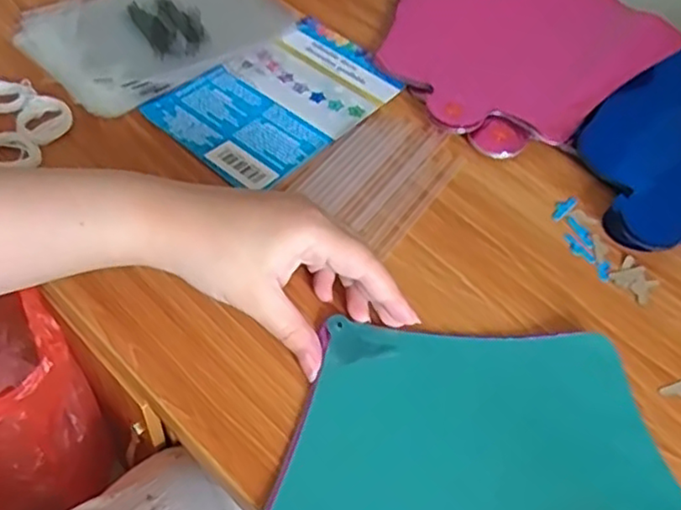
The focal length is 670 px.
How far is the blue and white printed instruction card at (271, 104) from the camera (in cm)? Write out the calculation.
Opposite edges: (140, 110), (402, 85)
True span: about 20.0 cm
Span in the image = sqrt((402 - 140)^2 + (110 - 85)^2) = 263 px
Distance = focal length * true span / span in the image = 670 * 20.0 / 263 = 51.0 cm
